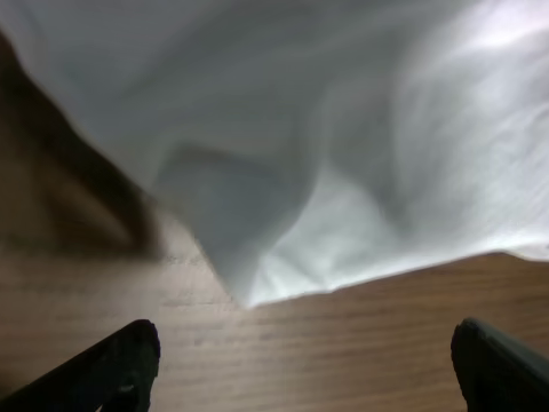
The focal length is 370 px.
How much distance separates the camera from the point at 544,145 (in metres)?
0.12

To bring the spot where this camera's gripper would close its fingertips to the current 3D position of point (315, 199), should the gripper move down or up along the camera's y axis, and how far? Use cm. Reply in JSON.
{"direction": "up", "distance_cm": 3.6}

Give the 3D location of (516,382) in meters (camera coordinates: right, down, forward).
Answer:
(0.045, 0.033, 0.065)

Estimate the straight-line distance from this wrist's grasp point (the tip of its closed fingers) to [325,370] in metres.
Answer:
0.07

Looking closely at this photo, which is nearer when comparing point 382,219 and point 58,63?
point 58,63

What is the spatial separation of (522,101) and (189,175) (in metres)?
0.11

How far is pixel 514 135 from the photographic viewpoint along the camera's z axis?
0.12 m

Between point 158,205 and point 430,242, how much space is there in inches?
3.39

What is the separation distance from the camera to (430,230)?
0.382ft

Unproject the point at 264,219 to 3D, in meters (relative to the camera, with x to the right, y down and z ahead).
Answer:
(-0.002, 0.004, 0.104)

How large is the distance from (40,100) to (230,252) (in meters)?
0.06

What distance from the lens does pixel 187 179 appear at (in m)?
0.11

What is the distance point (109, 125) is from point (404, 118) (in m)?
0.08

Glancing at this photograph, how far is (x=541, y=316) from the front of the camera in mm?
176

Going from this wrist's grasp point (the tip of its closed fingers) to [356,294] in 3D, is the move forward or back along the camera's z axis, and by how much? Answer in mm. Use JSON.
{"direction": "forward", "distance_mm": 48}

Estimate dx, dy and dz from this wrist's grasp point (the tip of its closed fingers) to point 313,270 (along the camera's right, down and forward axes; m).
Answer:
(0.005, -0.014, 0.022)

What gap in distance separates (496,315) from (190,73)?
0.17m

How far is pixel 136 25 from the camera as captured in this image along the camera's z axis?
0.314ft

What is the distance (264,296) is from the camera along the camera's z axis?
115 mm

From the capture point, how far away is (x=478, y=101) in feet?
0.37

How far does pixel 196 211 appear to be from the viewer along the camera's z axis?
109mm

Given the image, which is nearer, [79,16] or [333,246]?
[79,16]

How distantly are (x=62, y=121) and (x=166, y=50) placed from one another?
0.107ft

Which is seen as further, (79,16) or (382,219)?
(382,219)

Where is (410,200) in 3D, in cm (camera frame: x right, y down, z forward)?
(4.3, -0.2, 11.5)
